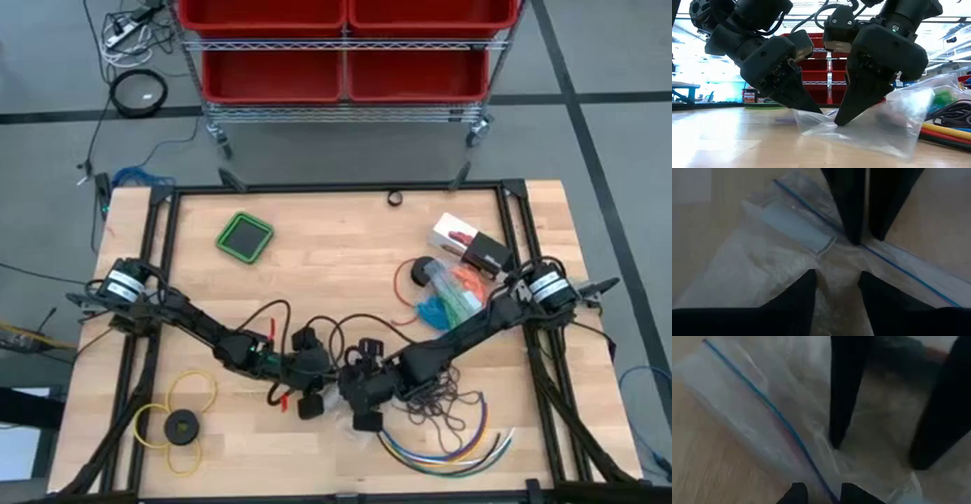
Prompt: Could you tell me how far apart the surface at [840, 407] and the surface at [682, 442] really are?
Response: Approx. 6.6 cm

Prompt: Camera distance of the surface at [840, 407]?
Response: Approx. 11.5 cm

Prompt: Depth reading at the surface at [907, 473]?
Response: Approx. 12.7 cm

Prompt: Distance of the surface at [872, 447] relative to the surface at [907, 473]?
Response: Approx. 1.9 cm

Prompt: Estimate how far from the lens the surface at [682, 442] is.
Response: Approx. 11.4 cm

